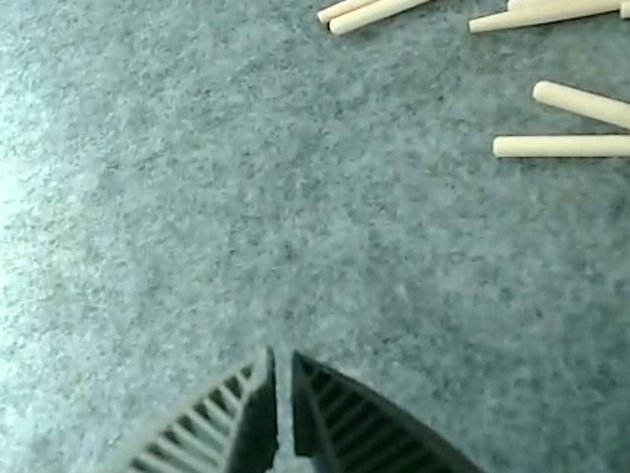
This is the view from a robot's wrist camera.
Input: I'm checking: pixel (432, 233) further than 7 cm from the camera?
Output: yep
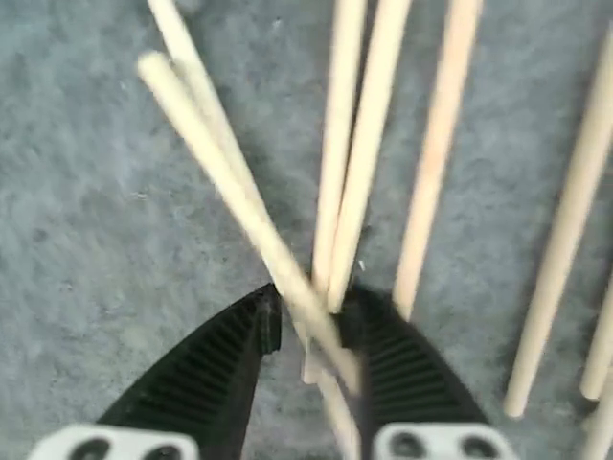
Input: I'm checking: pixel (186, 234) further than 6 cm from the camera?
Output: yep
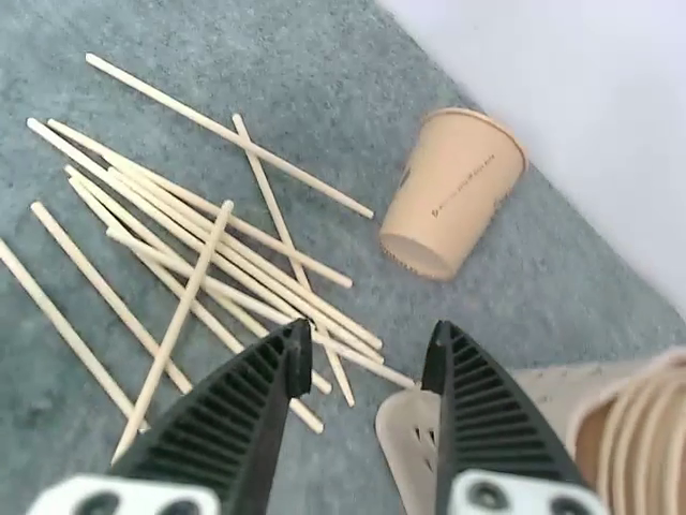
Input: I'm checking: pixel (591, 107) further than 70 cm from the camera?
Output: nope
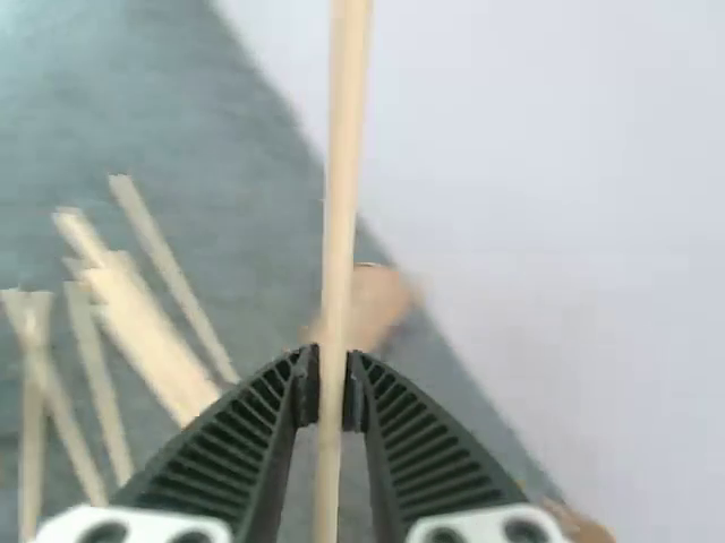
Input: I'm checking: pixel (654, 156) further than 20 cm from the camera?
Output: yep
